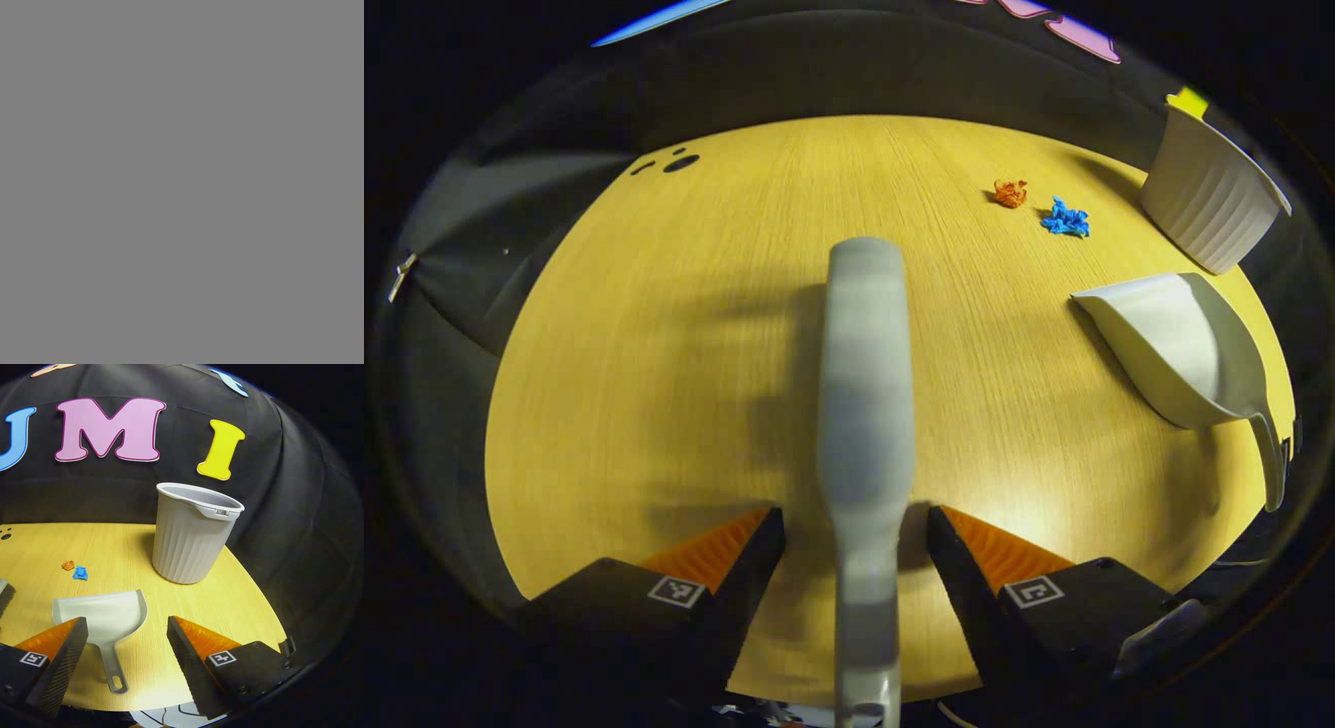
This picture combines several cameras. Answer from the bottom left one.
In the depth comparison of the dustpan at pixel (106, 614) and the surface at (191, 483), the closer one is the dustpan at pixel (106, 614).
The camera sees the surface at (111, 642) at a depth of 229 mm.
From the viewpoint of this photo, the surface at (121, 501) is 574 mm away.
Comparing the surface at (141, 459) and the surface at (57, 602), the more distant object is the surface at (141, 459).
